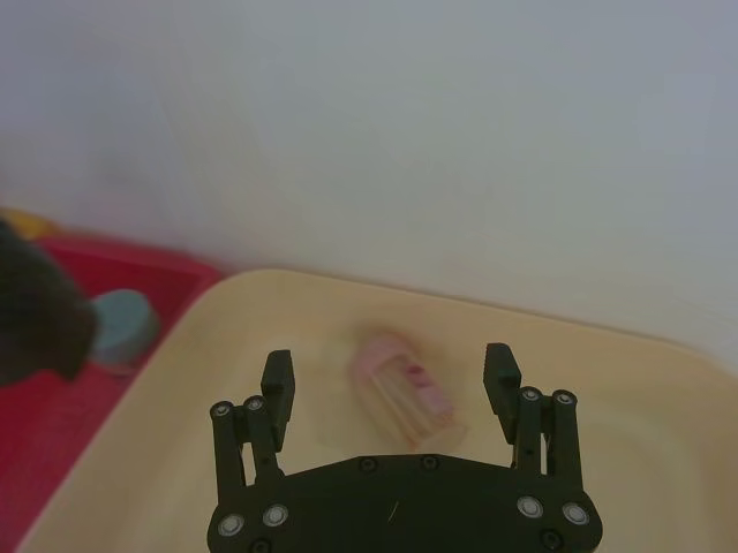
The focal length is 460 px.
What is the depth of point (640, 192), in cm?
20.5
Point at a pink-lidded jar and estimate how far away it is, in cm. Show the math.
Pixel: (400, 394)
Edges: (375, 420), (431, 379)
Span in the image = √((431 - 375)² + (420 - 379)²) = 69 px
True span ≈ 4.5 cm
Distance from the camera = focal length · true span / span in the image = 460 · 4.5 / 69 = 30.0 cm
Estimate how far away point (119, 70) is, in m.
0.27
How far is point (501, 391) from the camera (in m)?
0.16
